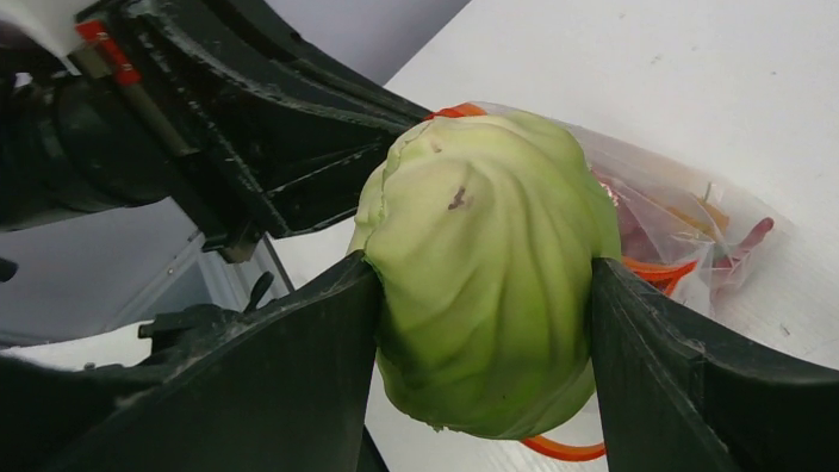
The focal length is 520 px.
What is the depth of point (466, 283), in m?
0.12
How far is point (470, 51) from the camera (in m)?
0.61
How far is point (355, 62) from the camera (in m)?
0.66
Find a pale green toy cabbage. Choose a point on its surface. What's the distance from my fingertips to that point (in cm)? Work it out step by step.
Where the fingertips would meet: at (484, 266), depth: about 14.9 cm
Pale green toy cabbage: at (488, 213), depth: about 12.8 cm
Forward = object depth - fingertip depth = 12.8 - 14.9 = -2.1 cm
Right of the fingertips: about 0.1 cm
Down from the fingertips: about -1.5 cm
Distance = sqrt(forward^2 + right^2 + down^2) = sqrt((-2.1)^2 + 0.1^2 + (-1.5)^2) = 2.6 cm
